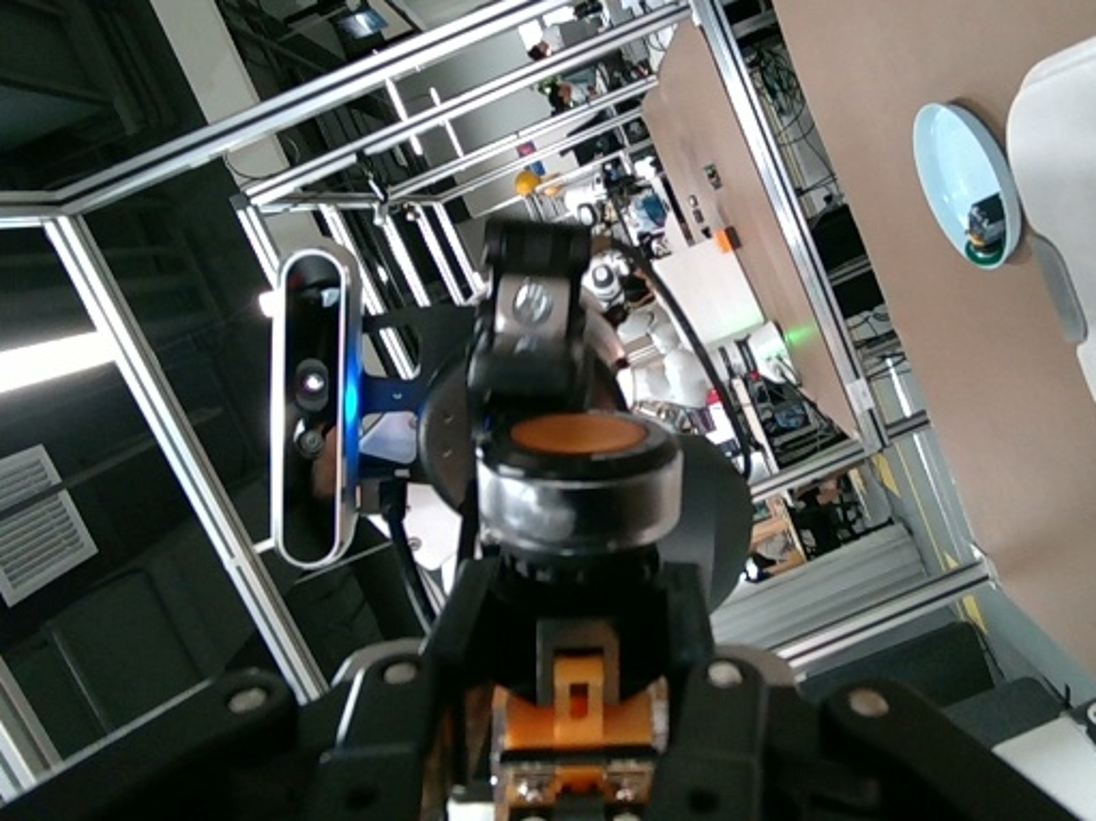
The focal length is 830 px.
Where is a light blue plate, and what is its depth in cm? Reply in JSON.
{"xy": [959, 157], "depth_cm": 84.9}
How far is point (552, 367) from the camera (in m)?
0.20
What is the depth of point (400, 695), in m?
0.11
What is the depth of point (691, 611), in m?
0.14
